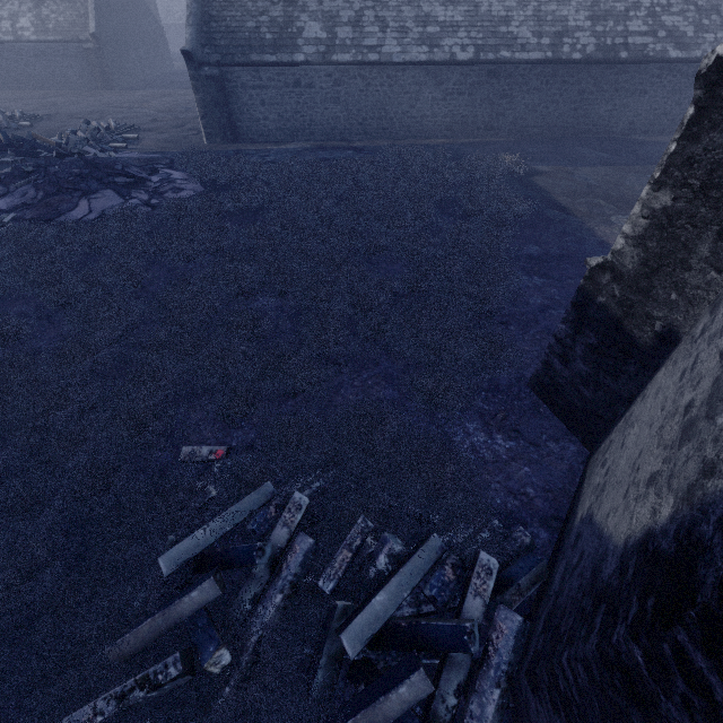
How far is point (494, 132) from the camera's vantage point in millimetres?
16984

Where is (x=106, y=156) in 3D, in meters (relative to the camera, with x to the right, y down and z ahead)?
(-9.64, -7.76, 13.68)

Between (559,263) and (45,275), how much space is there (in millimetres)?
11325

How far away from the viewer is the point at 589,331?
4.50 m

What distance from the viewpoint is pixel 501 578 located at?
3.61 metres

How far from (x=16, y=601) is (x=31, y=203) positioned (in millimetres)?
12047

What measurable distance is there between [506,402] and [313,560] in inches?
143

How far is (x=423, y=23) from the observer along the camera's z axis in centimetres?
1497

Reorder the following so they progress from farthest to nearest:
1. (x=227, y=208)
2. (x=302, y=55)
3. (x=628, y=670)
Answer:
1. (x=302, y=55)
2. (x=227, y=208)
3. (x=628, y=670)

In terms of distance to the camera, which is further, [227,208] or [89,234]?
[227,208]

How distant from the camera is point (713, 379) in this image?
2.31 metres

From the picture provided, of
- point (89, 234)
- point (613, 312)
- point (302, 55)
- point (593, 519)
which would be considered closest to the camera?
point (593, 519)

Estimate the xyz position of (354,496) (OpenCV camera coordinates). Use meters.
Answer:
(-0.09, 1.60, 4.28)

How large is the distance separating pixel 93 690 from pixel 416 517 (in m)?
3.12

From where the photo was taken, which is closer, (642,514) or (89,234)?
(642,514)

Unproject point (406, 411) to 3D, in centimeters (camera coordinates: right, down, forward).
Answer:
(62, 70, 505)

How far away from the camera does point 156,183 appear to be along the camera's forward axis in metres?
12.2

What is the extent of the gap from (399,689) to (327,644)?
74 cm

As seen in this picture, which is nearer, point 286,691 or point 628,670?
point 628,670

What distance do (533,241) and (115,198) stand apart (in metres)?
12.2

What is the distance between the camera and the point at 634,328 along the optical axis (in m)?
3.95

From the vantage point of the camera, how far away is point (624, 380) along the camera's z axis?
4.20m

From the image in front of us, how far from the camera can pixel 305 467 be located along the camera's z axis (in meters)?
4.62
